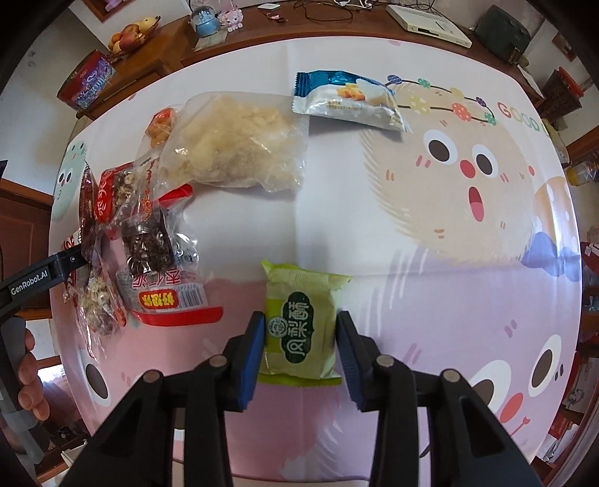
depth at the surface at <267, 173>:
113 millimetres
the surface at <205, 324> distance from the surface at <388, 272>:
115 millimetres
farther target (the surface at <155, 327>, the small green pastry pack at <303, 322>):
the surface at <155, 327>
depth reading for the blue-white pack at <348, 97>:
106 millimetres
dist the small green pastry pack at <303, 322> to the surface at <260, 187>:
83 millimetres
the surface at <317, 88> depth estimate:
109 millimetres
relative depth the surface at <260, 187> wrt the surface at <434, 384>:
72 millimetres
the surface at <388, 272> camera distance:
125 millimetres
